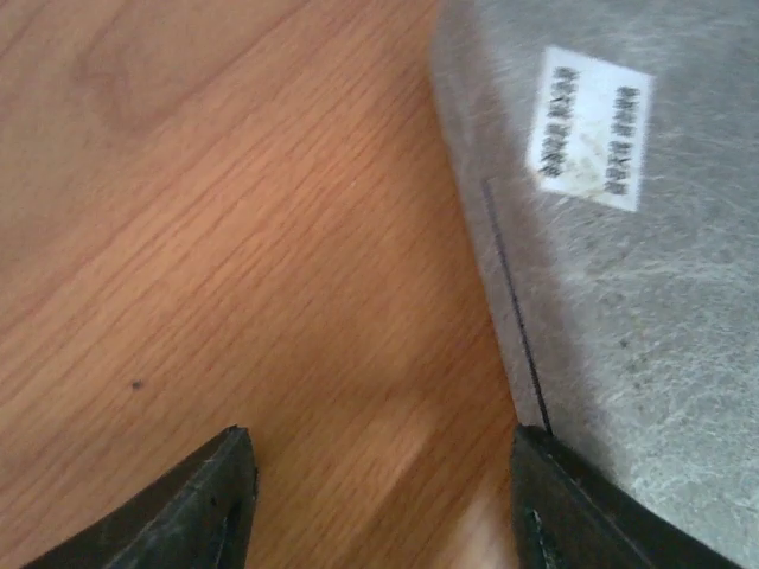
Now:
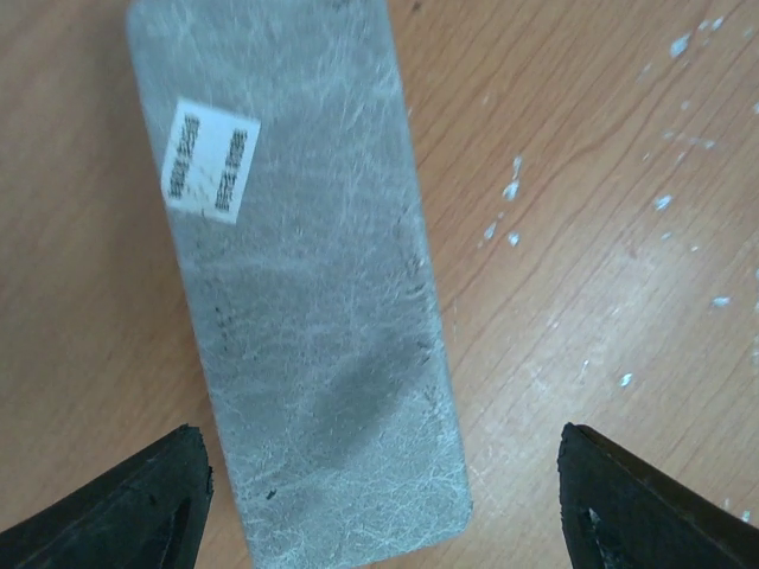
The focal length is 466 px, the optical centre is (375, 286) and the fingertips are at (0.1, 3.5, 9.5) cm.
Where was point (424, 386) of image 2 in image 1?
out of view
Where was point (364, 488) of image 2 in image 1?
out of view
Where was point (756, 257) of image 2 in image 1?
out of view
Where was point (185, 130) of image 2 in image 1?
[558, 86]
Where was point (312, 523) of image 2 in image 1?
out of view
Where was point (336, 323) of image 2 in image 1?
out of view
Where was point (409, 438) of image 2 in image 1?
out of view
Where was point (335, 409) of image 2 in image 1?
out of view
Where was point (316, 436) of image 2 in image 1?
out of view
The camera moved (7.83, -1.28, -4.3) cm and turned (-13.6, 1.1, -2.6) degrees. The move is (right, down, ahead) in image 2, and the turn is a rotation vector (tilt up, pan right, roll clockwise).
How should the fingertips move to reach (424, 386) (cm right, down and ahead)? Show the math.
Same point in image 1: out of view, so can't triangulate
Depth: about 12.8 cm
Right of the camera = (x - centre x) * depth / focal length = (424 - 375) * 12.8 / 466 = 1.3 cm
Down from the camera = (y - centre y) * depth / focal length = (386 - 286) * 12.8 / 466 = 2.7 cm
From the fingertips = (right, down, depth) - fingertips = (1.3, 2.7, 12.8) - (0.1, 3.5, 9.5) = (1.2, -0.8, 3.3) cm
Between the fingers? no
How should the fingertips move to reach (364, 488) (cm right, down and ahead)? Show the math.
Same point in image 1: out of view, so can't triangulate
Depth: about 12.9 cm
Right of the camera = (x - centre x) * depth / focal length = (364 - 375) * 12.9 / 466 = -0.3 cm
Down from the camera = (y - centre y) * depth / focal length = (488 - 286) * 12.9 / 466 = 5.6 cm
From the fingertips = (right, down, depth) - fingertips = (-0.3, 5.6, 12.9) - (0.1, 3.5, 9.5) = (-0.4, 2.1, 3.4) cm
Between the fingers? no
